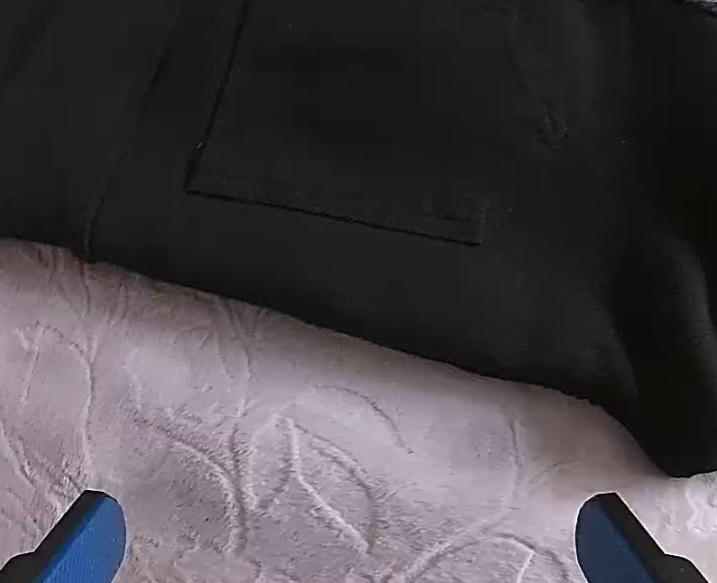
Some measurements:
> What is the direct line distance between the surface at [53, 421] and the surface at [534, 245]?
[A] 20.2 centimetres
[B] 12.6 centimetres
[A] 20.2 centimetres
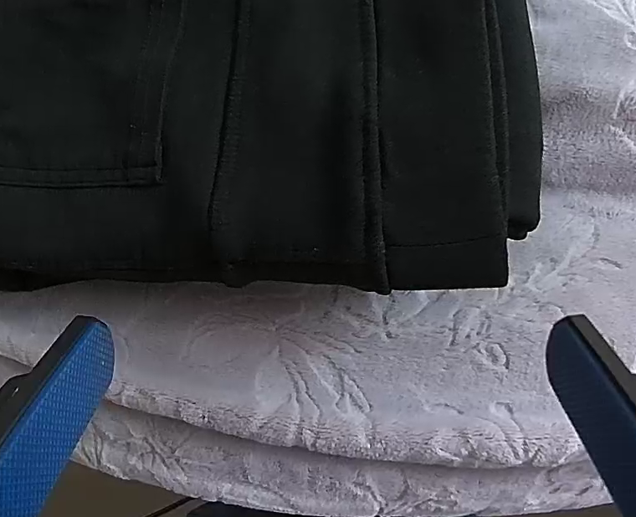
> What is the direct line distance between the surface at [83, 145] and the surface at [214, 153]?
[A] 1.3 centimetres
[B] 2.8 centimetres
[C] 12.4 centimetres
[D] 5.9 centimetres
[D] 5.9 centimetres
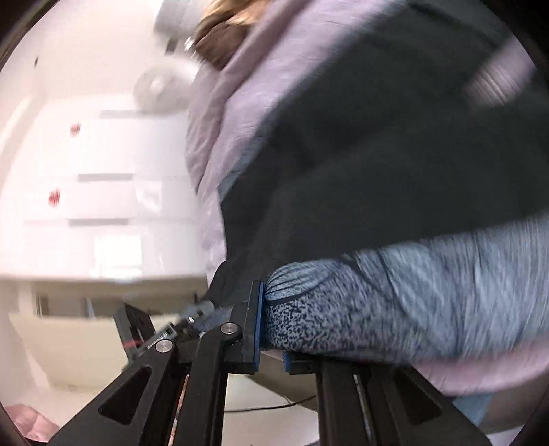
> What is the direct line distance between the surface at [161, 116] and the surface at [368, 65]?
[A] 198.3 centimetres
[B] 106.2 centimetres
[A] 198.3 centimetres
